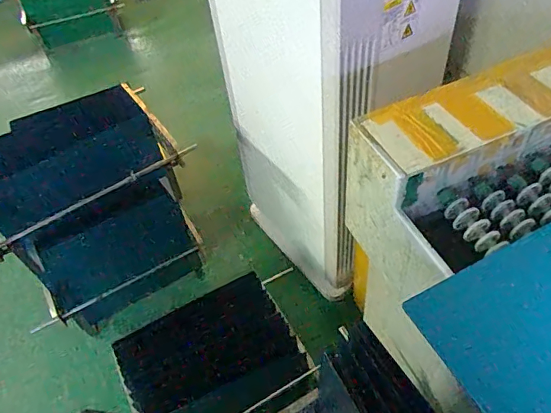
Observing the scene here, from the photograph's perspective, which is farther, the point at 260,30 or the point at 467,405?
the point at 260,30

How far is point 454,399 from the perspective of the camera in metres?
0.869

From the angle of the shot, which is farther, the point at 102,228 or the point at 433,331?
the point at 102,228

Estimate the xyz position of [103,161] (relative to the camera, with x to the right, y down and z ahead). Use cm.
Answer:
(-52.8, -13.9, 140.8)

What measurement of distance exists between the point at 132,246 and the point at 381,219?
1059mm

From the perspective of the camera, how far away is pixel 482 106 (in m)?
0.693

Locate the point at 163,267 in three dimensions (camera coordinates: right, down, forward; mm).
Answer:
(-396, 217, 1626)

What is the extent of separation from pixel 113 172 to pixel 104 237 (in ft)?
0.799

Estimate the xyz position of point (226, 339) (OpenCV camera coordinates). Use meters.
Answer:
(-0.139, 0.379, 1.302)

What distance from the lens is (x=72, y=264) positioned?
1.443m

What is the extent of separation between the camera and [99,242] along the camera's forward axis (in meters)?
1.487

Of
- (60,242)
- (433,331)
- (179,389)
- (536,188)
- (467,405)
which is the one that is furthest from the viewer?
(60,242)

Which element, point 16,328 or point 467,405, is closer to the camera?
point 467,405

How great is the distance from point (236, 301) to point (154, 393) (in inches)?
12.92

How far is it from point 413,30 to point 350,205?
1.484 feet

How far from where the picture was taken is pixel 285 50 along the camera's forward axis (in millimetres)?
1471

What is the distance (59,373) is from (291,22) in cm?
139.7

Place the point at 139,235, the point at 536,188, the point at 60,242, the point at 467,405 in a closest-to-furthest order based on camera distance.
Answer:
1. the point at 536,188
2. the point at 467,405
3. the point at 60,242
4. the point at 139,235

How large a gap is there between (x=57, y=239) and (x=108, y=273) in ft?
0.718

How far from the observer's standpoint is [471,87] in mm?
713

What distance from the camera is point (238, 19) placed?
1.421 metres

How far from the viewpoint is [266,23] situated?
1.421 meters

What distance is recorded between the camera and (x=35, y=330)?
5.147 feet
